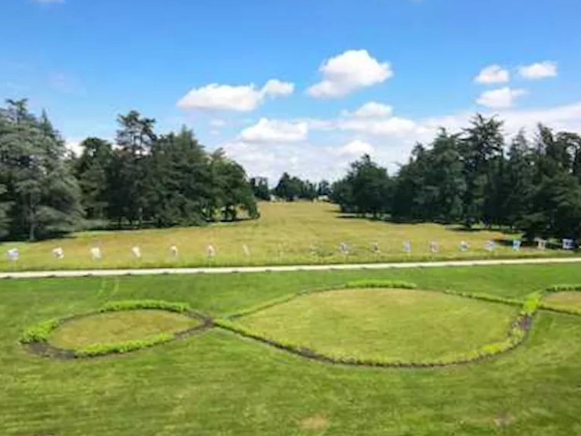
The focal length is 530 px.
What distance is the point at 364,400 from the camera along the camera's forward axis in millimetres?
11887

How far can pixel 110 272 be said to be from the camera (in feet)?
97.6

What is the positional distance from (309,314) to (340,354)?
199 inches

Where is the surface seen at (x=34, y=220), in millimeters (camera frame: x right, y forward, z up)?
(-23573, 52426, -375)

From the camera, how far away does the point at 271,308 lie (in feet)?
70.1

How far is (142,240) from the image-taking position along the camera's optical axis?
174 ft

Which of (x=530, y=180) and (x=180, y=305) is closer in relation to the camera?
(x=180, y=305)

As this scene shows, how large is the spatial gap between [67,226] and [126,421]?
4712cm

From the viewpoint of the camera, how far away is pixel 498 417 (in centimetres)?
1065

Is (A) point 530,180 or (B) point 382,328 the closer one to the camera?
(B) point 382,328

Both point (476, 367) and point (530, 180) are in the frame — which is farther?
point (530, 180)

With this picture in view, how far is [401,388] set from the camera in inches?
494

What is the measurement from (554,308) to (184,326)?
46.8 feet

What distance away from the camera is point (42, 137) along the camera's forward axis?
53737mm

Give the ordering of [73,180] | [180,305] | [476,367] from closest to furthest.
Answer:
[476,367]
[180,305]
[73,180]

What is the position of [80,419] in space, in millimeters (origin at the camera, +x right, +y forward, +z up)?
(-4394, 11594, -4284)

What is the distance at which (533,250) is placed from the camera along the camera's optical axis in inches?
1494

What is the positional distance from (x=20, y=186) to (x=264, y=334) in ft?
136

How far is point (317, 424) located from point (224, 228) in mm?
58539

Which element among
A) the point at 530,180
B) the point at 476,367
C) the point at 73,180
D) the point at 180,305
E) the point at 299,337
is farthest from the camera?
the point at 530,180

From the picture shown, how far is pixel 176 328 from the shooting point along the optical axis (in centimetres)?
1851

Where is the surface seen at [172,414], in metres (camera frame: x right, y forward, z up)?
(-2.52, 11.62, -4.28)

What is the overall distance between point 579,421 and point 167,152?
6813cm
